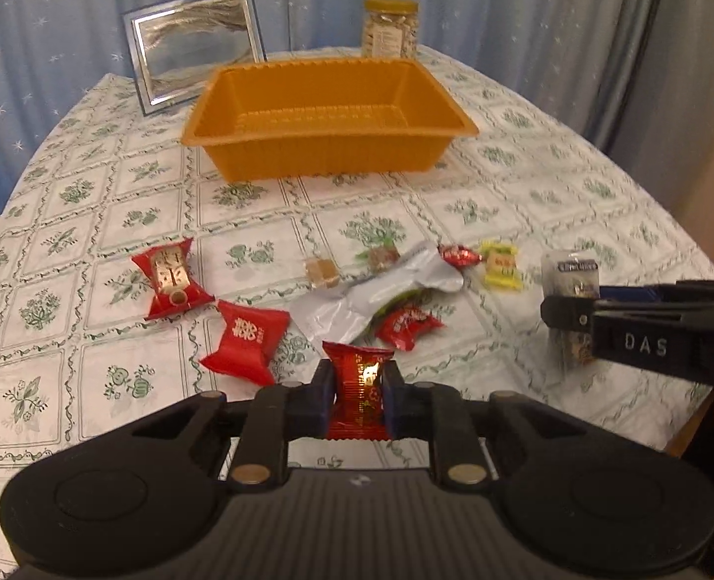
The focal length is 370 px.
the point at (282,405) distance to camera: 0.089 m
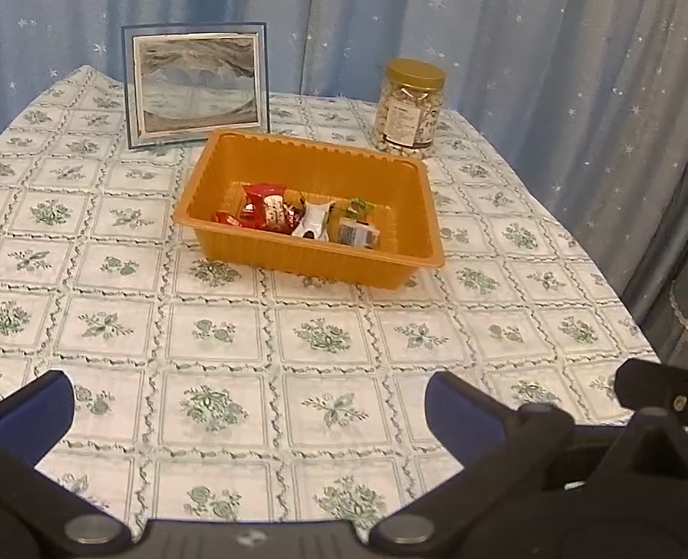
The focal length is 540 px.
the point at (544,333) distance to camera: 0.566 m
